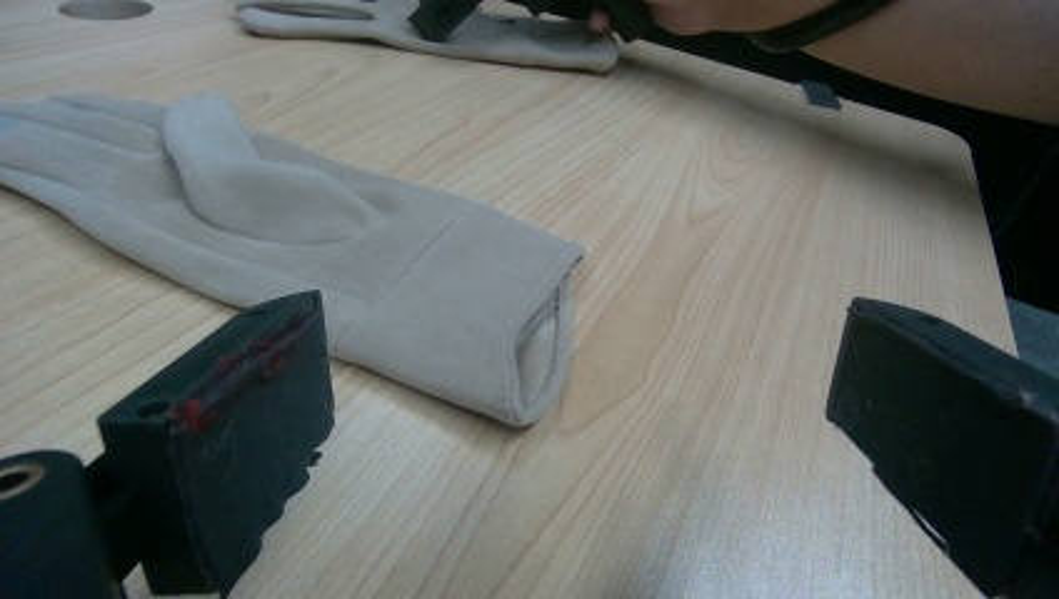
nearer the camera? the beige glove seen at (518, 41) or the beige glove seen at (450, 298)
the beige glove seen at (450, 298)
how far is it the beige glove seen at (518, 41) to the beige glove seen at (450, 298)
10 inches
